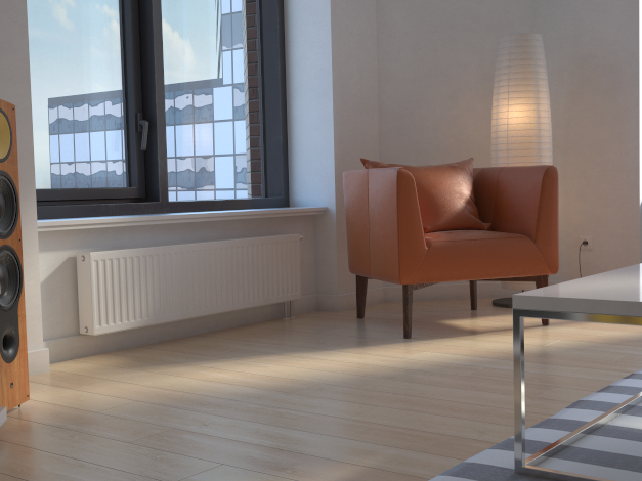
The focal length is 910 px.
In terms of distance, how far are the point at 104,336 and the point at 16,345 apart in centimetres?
108

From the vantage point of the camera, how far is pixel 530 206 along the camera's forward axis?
4429 mm

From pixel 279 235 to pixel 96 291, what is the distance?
1210mm

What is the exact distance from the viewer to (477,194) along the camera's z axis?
4.89m

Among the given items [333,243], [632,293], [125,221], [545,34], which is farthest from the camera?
[545,34]

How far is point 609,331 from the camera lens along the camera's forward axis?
167 inches

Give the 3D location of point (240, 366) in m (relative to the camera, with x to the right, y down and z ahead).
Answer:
(-0.32, 0.51, 3.66)

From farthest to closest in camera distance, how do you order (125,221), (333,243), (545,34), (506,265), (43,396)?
(545,34) > (333,243) > (506,265) > (125,221) > (43,396)

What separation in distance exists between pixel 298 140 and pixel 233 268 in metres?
1.06

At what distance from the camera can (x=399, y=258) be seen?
4.15 metres

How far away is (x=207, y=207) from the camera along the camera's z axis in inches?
191

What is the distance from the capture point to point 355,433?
8.58 feet

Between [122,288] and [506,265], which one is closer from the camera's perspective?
[122,288]

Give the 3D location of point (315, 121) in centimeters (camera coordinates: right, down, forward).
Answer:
(-3, -68, 521)

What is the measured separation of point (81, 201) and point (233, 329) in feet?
3.26

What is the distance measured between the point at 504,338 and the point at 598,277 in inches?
67.5

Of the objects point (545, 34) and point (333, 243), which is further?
point (545, 34)

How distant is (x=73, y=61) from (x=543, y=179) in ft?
7.58

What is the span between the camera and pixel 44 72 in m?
4.20

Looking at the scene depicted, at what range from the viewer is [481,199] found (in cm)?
485

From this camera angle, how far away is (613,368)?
11.1ft

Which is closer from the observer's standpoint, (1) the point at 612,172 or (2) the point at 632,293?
(2) the point at 632,293

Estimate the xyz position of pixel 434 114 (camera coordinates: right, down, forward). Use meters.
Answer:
(0.69, -0.77, 5.52)
